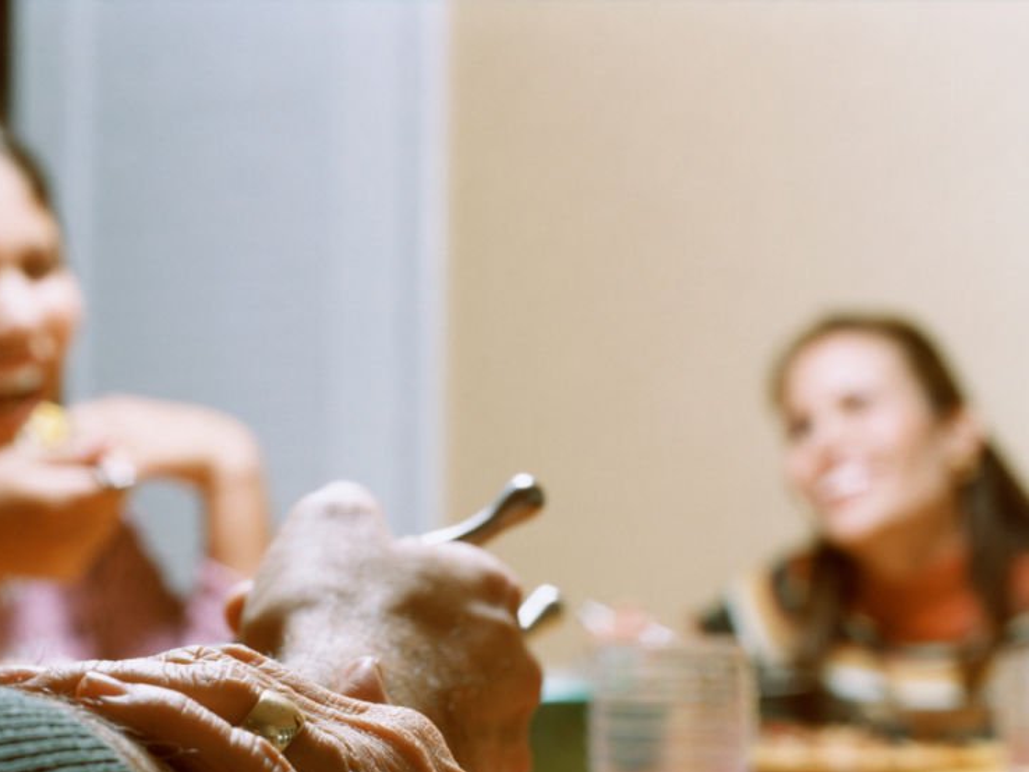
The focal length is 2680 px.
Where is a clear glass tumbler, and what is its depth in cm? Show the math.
Pixel: (671, 719)
Endpoints: (589, 744), (755, 697)
Apparent size = sqrt((755 - 589)^2 + (744 - 697)^2) = 173 px
Real size ≈ 8.2 cm
Depth = focal length * real size / apparent size = 2680 * 8.2 / 173 = 127.0 cm
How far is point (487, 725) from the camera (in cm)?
92.2
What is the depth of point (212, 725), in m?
0.78
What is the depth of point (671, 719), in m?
1.26
